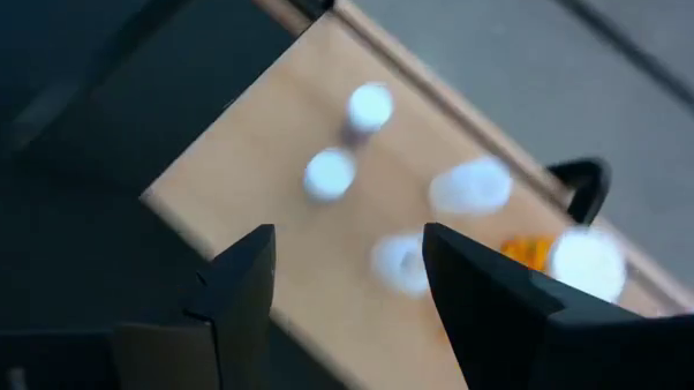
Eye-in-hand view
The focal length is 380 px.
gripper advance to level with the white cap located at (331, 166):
11 cm.
